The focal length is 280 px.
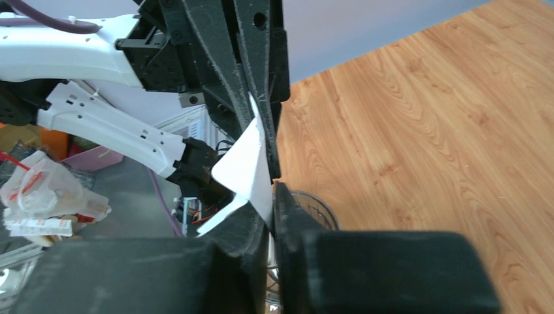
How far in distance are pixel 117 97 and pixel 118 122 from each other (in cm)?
36.7

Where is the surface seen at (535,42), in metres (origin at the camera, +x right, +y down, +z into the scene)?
(0.488, -0.211, 0.520)

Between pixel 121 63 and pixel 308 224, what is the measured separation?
0.907 ft

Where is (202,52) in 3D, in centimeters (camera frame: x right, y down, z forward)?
(-4.3, -6.2, 16.8)

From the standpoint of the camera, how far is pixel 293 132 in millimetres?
617

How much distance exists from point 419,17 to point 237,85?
71.0cm

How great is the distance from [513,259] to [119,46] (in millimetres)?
519

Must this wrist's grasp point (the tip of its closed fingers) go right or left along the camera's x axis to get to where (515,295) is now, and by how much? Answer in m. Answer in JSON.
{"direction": "right", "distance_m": 0.298}

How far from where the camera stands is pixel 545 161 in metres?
0.404

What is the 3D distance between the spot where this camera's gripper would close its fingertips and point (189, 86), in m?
0.098

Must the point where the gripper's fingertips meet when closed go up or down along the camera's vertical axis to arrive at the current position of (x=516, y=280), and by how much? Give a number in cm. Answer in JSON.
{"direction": "down", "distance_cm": 13.7}

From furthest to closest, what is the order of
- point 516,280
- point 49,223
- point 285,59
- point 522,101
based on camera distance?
point 49,223 → point 522,101 → point 516,280 → point 285,59

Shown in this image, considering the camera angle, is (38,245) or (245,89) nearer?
(245,89)

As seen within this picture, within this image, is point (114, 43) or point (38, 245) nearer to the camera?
point (114, 43)

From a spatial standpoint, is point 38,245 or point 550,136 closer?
point 550,136

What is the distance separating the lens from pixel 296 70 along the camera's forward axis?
73.6 cm

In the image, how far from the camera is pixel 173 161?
45.1 cm

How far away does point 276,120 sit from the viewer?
7.09 inches

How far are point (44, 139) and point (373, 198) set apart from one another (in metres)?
0.777

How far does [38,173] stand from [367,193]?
2.062 ft

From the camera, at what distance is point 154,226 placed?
60.8 cm

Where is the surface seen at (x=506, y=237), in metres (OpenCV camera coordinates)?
(0.311, 0.110, 0.370)

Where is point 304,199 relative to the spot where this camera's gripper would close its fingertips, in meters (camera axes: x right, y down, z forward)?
(0.061, 0.063, 0.360)

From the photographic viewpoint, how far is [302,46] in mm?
690

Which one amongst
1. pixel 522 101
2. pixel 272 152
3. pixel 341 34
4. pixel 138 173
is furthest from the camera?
pixel 138 173

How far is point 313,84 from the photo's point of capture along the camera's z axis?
2.235ft

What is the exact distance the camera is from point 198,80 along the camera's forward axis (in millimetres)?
196
